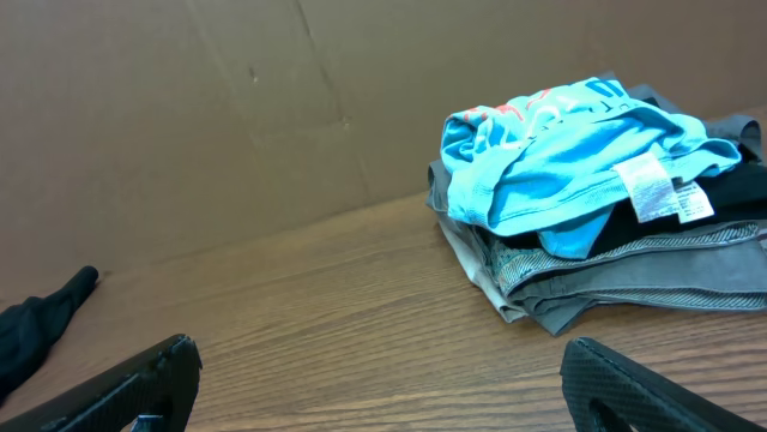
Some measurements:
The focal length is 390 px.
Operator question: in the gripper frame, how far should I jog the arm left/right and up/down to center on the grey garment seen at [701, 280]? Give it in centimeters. right: 23.2, down: 8.8
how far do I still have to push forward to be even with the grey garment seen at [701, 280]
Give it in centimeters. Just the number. 16.5
